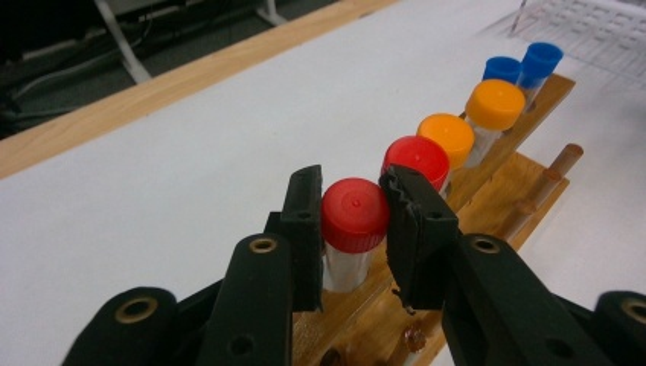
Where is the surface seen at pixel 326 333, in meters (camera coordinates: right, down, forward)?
(0.001, 0.046, 0.101)

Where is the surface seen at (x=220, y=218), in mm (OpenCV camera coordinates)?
(-79, 27, 254)

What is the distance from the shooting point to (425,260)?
0.074 meters

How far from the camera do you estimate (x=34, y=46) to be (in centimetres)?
158.3

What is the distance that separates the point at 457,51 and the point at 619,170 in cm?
20.9

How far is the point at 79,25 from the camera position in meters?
1.645

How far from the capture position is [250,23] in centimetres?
176.2

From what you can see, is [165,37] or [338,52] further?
[165,37]

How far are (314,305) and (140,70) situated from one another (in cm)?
167.7

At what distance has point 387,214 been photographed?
0.088 metres

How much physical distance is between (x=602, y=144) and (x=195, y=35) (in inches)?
72.23

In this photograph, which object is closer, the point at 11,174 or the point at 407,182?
the point at 407,182

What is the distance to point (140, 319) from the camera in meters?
0.056

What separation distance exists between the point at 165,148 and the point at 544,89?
11.87 inches

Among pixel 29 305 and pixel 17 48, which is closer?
pixel 29 305

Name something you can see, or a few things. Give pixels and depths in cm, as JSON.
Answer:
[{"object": "tube", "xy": [351, 229], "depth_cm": 8.3}, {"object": "rack", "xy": [521, 134], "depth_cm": 17.9}]

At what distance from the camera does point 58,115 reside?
1.315 m

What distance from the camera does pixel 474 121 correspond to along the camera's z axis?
0.141 m
